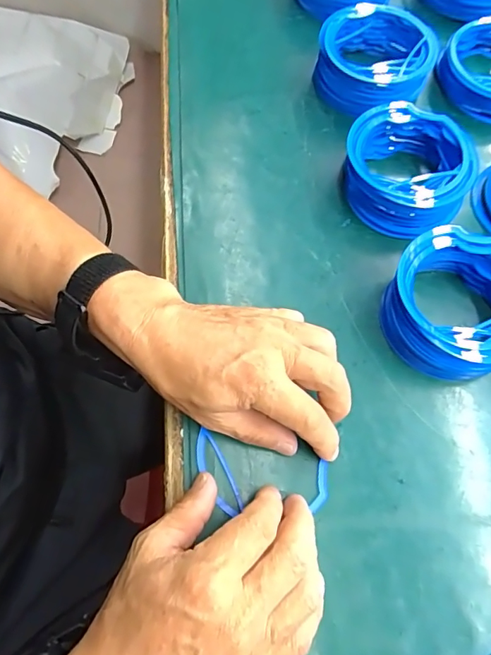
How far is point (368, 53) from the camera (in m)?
0.392
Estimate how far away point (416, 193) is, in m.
0.350
